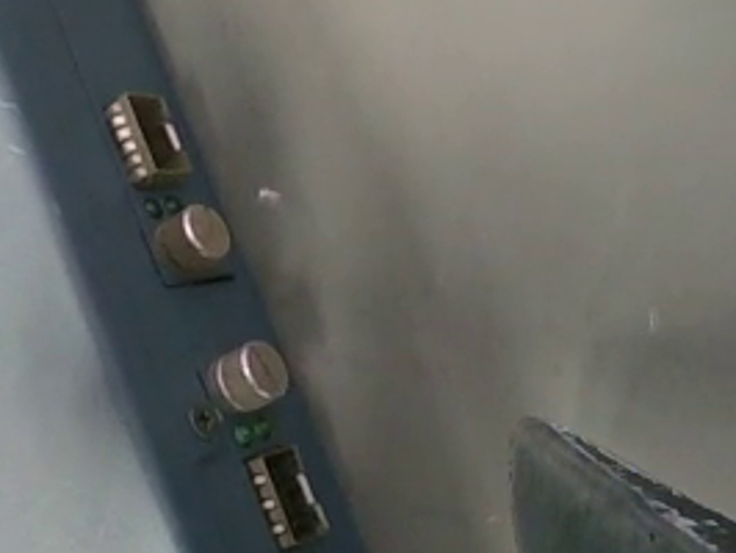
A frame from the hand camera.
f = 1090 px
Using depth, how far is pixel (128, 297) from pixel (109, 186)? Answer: 2.0 cm
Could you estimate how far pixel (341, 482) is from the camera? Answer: 18.3 cm
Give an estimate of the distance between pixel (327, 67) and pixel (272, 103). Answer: 1.2 cm
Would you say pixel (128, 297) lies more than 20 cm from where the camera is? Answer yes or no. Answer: no
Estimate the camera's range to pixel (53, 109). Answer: 16.5 cm
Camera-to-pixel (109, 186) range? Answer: 16.8 cm
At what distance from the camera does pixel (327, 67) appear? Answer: 17.8 cm
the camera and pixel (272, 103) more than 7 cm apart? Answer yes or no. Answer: yes
